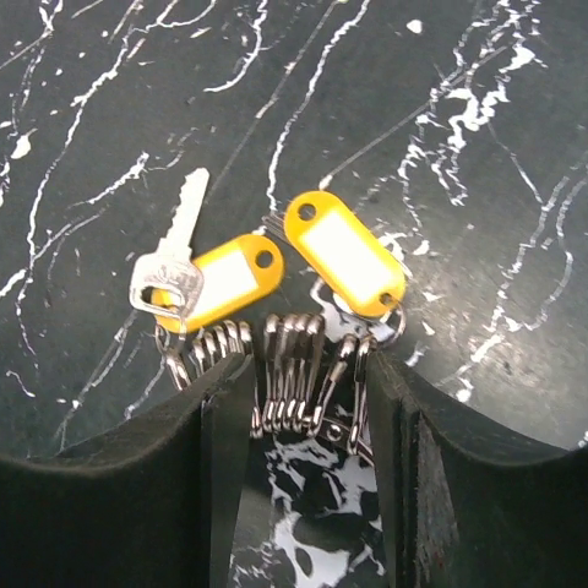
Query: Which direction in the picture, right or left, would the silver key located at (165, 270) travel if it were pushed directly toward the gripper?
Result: right
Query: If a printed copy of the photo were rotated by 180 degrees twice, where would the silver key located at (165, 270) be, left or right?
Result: left
